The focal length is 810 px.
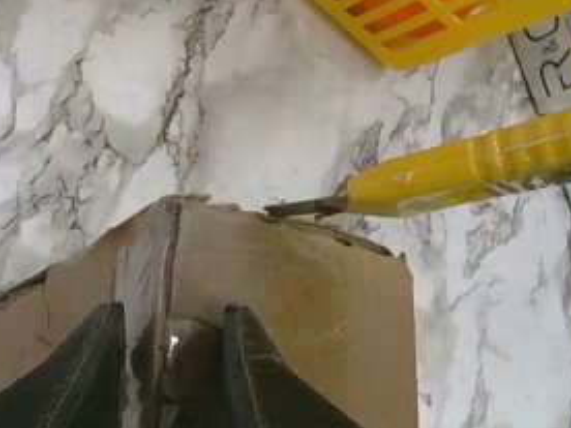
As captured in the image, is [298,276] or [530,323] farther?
[530,323]

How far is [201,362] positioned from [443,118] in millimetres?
385

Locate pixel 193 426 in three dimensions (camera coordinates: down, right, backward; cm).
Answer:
(3.6, -1.6, -13.7)

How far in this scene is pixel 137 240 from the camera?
164 millimetres

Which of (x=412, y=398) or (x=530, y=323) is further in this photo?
(x=530, y=323)

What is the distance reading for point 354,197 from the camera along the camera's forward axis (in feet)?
0.474

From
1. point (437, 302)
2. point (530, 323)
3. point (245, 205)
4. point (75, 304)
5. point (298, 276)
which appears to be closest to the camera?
point (298, 276)

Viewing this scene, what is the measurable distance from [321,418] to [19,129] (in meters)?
0.272

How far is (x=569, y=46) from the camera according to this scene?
536 mm

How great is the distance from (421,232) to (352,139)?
0.214 ft

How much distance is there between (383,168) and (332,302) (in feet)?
0.115

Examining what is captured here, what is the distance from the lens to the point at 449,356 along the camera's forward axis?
17.75 inches

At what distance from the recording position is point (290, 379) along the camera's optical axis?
107 millimetres

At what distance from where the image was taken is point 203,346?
144mm

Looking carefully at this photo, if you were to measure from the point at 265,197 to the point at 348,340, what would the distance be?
241 mm

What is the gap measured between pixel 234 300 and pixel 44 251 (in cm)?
19.4

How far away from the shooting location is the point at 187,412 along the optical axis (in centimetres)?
13.7

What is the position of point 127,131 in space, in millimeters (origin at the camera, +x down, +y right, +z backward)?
(-37, -72, -363)

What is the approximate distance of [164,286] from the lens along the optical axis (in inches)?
5.76

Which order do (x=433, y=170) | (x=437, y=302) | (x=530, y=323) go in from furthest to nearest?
(x=530, y=323) → (x=437, y=302) → (x=433, y=170)

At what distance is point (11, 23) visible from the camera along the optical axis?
0.342 meters

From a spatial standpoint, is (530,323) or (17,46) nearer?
(17,46)

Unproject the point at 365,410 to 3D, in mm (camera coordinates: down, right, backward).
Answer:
(39, 15, -162)
